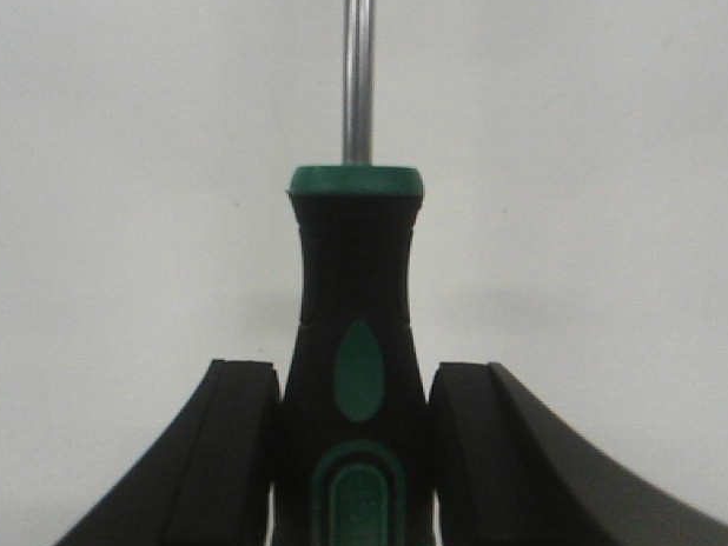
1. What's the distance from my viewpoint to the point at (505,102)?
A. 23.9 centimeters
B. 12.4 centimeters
A
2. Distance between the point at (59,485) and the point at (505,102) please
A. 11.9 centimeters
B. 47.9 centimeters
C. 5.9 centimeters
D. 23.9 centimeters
D
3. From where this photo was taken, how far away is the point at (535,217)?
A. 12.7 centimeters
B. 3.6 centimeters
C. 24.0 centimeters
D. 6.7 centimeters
C
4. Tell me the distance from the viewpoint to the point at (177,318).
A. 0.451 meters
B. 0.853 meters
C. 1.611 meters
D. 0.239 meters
D
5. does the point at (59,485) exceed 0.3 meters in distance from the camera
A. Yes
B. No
B
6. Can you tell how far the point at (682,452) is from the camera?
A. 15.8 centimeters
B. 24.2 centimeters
B
